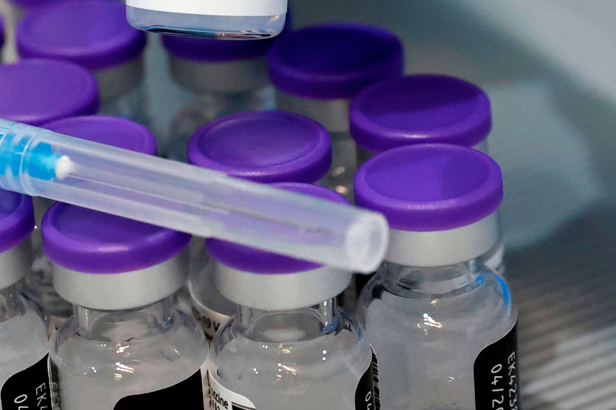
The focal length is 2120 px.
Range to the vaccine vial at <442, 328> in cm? 22.0cm.
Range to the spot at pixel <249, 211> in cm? 20.0cm.
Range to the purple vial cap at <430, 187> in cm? 21.4cm.
